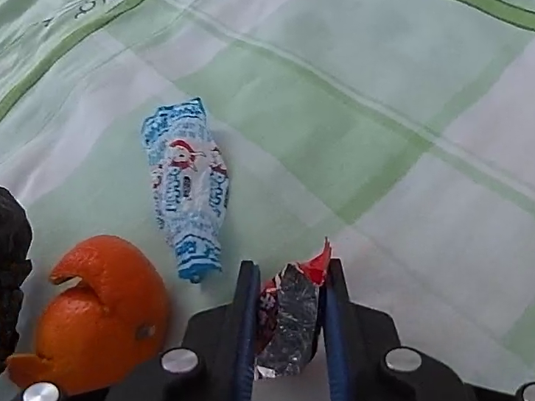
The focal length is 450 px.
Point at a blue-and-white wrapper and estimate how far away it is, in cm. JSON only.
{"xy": [191, 181], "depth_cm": 15.8}
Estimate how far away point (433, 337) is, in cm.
11.7
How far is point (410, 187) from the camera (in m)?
0.150
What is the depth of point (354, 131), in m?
0.171
